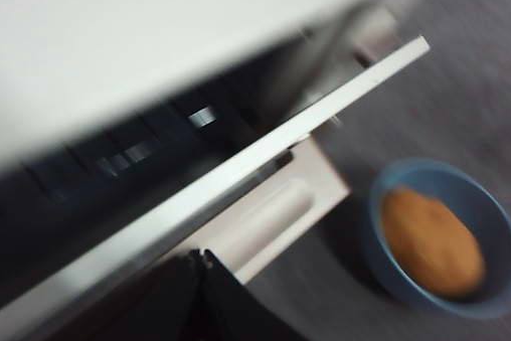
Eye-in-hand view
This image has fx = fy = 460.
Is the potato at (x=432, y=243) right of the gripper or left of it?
right
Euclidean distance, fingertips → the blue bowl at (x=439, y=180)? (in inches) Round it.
12 in
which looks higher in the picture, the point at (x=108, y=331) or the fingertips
the fingertips
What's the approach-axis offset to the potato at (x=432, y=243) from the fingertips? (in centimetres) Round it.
19 cm
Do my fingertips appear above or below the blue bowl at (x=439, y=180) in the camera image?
below
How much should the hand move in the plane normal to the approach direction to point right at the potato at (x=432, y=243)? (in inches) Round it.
7 in right, 4 in down
